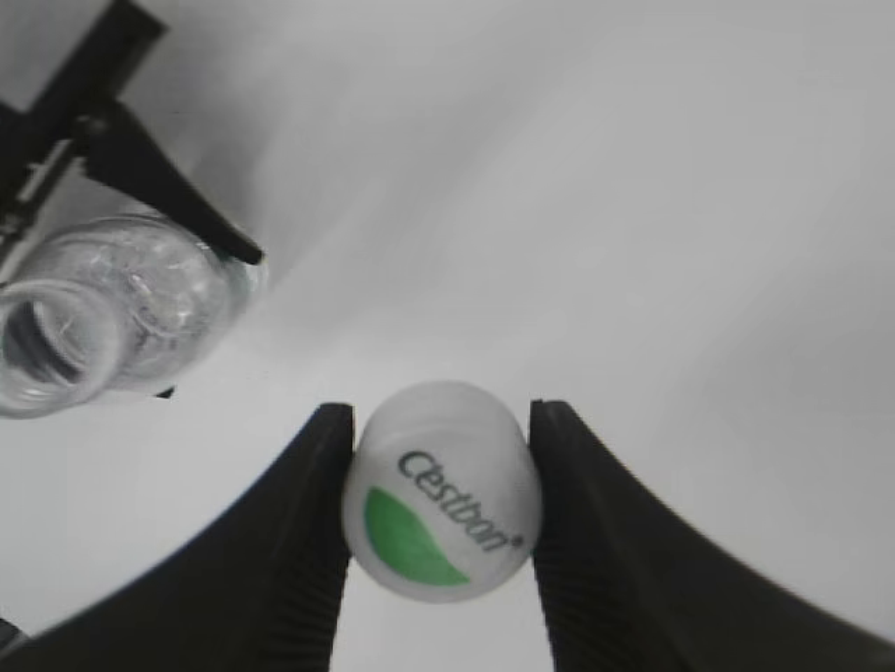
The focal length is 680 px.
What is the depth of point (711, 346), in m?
0.347
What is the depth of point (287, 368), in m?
0.322
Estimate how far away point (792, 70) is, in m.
0.329
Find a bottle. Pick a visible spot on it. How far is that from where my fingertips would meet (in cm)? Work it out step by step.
Where the fingertips would meet: pixel (444, 454), depth ≈ 12.1 cm
Bottle: pixel (119, 301), depth ≈ 20.2 cm
Ahead = object depth - fingertip depth = 20.2 - 12.1 = 8.1 cm
Right of the fingertips ≈ -9.6 cm
Down from the fingertips ≈ -2.8 cm
Total distance = √(ahead² + right² + down²) = √(8.1² + (-9.6)² + (-2.8)²) = 12.9 cm
